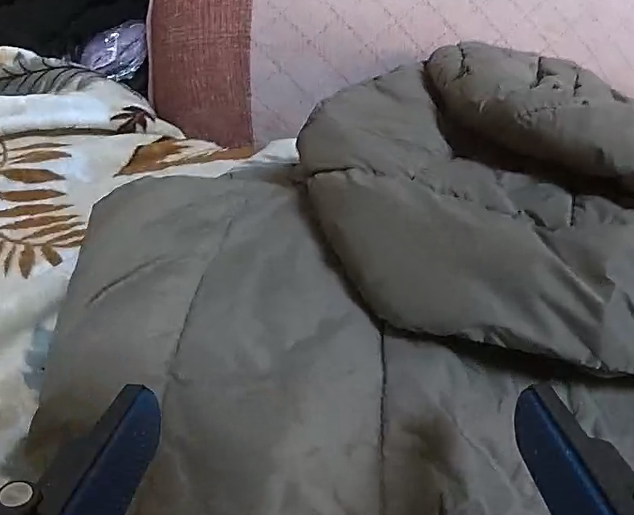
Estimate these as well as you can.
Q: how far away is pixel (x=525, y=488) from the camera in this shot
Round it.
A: 13 centimetres
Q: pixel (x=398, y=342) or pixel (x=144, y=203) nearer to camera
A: pixel (x=398, y=342)
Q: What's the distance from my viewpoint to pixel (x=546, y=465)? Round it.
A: 9 centimetres
